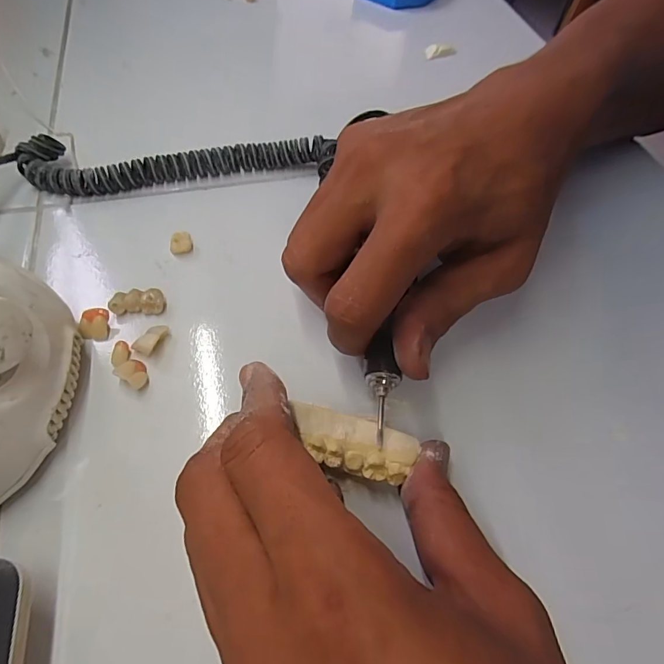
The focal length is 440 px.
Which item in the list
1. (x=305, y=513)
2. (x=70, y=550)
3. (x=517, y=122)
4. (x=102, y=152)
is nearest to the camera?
(x=305, y=513)

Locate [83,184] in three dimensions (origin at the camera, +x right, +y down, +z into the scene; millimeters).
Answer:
(-147, -87, 248)

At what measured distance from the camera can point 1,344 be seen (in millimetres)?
142

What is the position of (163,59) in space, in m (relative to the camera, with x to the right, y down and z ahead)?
(-0.215, -0.345, 0.540)

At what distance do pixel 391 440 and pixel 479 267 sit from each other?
8.0 cm

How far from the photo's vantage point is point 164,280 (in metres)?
0.23

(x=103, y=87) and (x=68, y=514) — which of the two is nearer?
(x=68, y=514)

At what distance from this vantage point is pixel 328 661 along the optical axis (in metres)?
0.10

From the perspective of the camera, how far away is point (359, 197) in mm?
177

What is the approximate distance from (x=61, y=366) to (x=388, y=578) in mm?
151

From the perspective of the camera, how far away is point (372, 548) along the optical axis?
0.11 m

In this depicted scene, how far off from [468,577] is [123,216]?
246 millimetres

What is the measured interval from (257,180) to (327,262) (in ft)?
0.39

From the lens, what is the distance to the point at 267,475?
0.12 meters

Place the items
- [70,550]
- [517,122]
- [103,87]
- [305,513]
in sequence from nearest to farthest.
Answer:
[305,513] < [70,550] < [517,122] < [103,87]

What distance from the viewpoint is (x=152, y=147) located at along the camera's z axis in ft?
2.14

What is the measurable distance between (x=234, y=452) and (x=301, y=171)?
0.21 m

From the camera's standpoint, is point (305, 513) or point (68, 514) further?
point (68, 514)

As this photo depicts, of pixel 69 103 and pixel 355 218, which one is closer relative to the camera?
pixel 355 218

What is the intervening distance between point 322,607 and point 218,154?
0.803 feet

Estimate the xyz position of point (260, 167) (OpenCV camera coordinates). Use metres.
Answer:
(-0.047, -0.105, 0.278)

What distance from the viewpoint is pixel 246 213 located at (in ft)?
0.85

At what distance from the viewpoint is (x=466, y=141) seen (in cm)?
17.4
